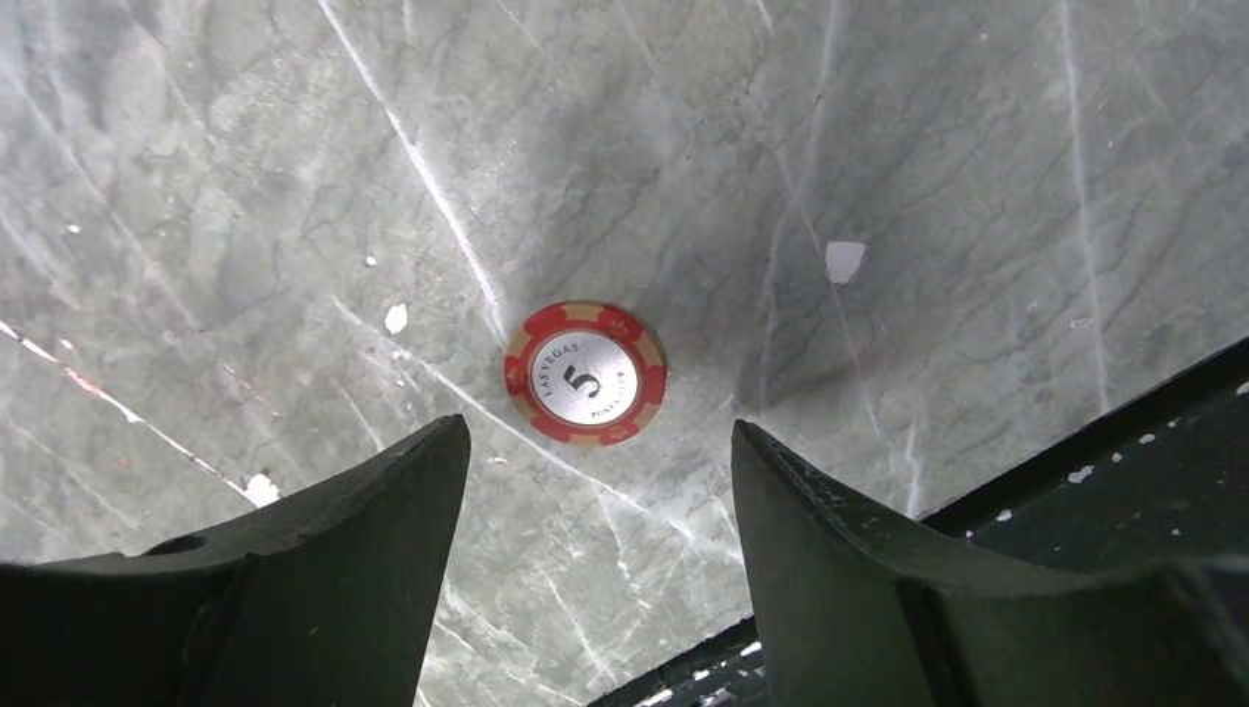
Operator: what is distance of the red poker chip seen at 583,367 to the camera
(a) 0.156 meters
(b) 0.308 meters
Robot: (a) 0.156 meters
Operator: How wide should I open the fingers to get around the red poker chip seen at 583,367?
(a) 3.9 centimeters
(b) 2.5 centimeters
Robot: (a) 3.9 centimeters
